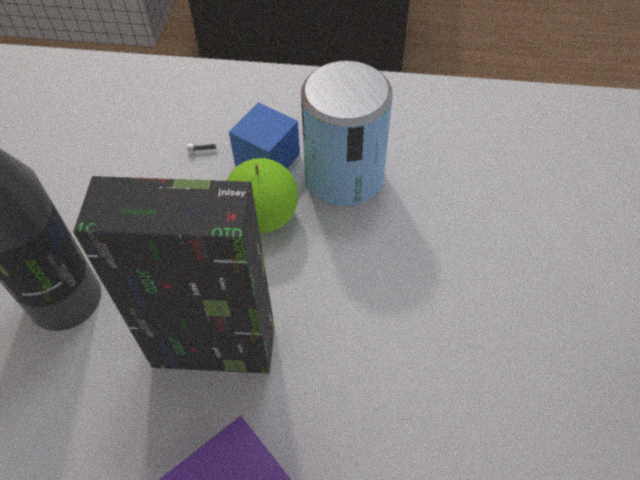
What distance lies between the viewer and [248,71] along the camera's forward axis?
685 mm

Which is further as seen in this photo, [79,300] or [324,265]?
[324,265]

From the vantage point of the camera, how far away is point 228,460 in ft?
1.33

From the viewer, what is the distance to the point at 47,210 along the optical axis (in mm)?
429

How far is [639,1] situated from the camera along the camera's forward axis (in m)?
1.81

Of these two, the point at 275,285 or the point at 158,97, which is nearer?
the point at 275,285

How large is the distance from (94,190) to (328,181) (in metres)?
0.24

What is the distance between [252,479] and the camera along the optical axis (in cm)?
39.9

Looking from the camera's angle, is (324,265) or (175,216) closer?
(175,216)

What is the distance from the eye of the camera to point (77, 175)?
60.5 centimetres

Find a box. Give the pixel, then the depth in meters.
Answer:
[182,269], 0.367 meters

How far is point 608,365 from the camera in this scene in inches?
19.22

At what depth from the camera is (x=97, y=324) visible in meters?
0.52

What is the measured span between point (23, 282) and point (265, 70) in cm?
35.2

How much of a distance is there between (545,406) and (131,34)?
154.9cm

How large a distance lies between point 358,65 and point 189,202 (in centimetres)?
23.5

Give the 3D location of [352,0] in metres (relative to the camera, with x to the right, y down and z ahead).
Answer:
(0.071, -0.524, 1.390)

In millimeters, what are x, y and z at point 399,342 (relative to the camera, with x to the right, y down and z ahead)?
(63, 81, 502)
